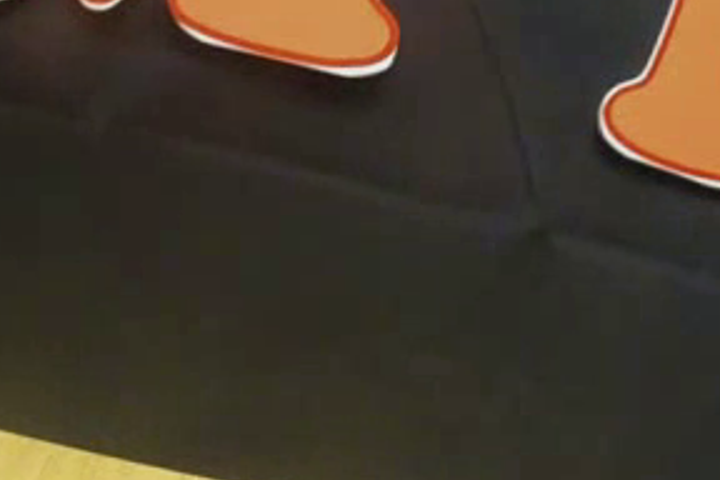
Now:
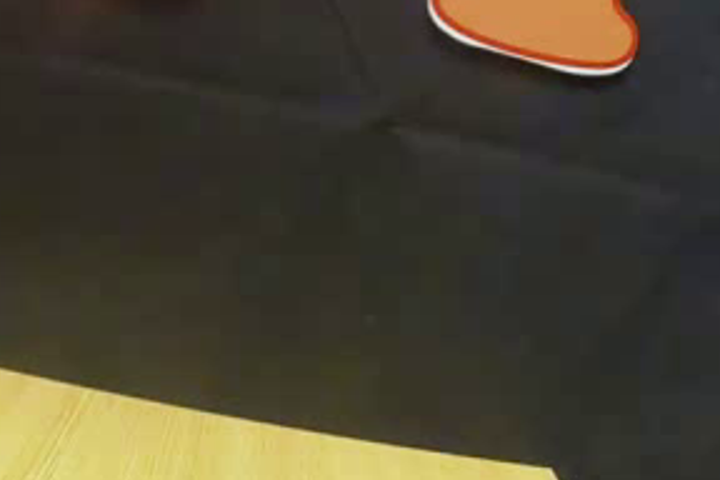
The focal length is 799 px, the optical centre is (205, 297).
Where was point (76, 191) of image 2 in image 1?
[223, 283]
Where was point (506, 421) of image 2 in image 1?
out of view
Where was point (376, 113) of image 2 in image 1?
[536, 220]
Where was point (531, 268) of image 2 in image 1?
[653, 369]
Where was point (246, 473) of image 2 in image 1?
out of view
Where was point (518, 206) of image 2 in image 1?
[651, 311]
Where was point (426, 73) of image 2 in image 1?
[586, 184]
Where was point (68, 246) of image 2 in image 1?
[208, 338]
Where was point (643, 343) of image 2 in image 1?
out of view
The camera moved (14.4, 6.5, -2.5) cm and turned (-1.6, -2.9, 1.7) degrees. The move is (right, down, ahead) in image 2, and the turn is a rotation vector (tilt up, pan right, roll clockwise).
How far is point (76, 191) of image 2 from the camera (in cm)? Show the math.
In image 1: (223, 283)
Lens distortion: too large to triangulate
Depth ≈ 61.7 cm
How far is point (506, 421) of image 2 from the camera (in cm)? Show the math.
In image 1: out of view, so can't triangulate
Depth ≈ 64.9 cm
